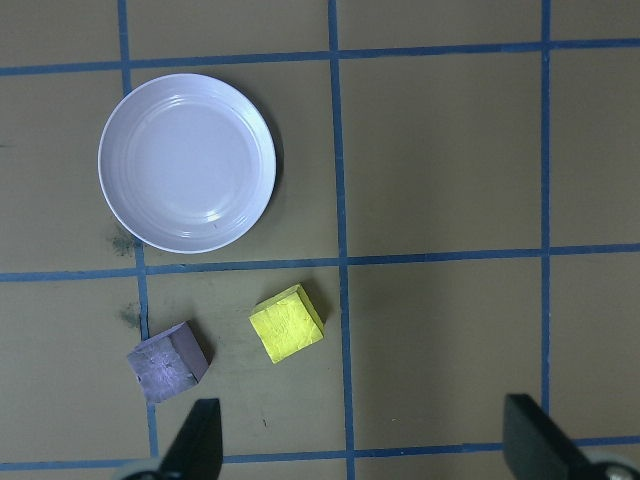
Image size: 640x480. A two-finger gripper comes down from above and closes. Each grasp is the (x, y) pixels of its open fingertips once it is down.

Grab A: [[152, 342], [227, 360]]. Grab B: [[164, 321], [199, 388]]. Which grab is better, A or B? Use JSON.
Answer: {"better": "B", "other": "finger_hits_object"}

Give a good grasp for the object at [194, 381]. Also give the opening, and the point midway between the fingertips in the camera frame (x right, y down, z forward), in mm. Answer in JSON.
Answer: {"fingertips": [[154, 326], [184, 395]], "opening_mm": 87, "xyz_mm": [-178, 142, 528]}

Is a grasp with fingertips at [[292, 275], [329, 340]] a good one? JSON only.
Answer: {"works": true}

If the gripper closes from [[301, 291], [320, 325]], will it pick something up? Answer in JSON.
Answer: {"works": false, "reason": "too_narrow"}

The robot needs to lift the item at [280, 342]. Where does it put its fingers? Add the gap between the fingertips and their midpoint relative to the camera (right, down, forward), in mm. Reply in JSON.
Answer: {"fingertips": [[249, 311], [325, 336]], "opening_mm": 90, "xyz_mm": [-43, 98, 525]}

